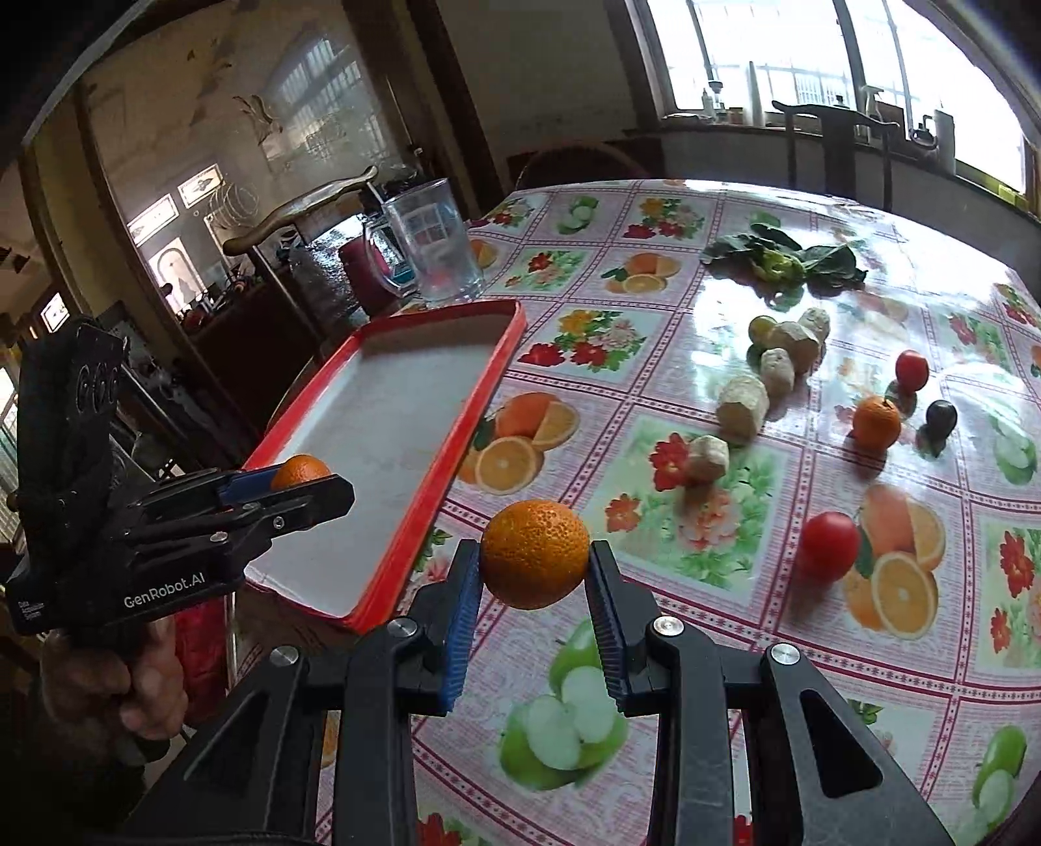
Prompt: Farther one, the orange near (537, 541) or the red tomato near (829, 545)?
Response: red tomato

Prompt: How much distance separates the camera from the tray near (392, 409)? Report lengths in inches. No need to be exact.
Response: 13

Prompt: Give me the direct distance from the tray near (392, 409) to the orange near (537, 541). Report lengths in inches. No need to be exact.
Response: 10

